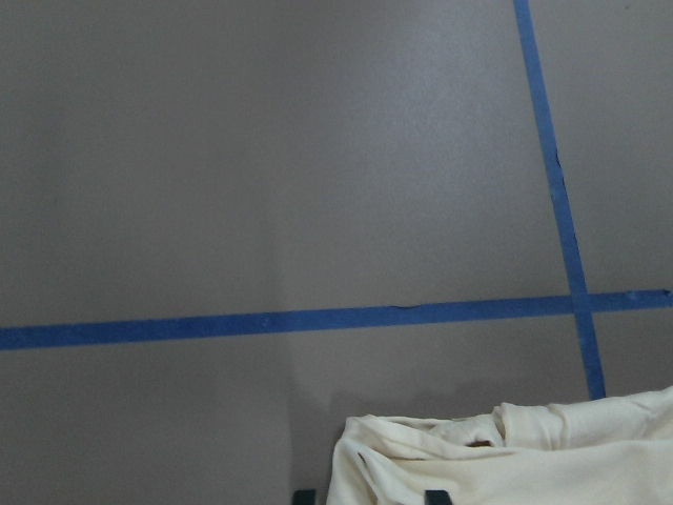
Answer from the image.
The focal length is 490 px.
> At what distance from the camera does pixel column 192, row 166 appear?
Estimated at 9.9 in.
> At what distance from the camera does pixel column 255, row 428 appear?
Estimated at 8.9 in.
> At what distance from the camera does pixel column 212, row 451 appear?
Estimated at 8.8 in.
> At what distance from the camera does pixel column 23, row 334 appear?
Estimated at 8.8 in.
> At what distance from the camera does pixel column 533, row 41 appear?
Estimated at 11.7 in.
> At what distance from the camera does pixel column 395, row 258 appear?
Estimated at 10.0 in.
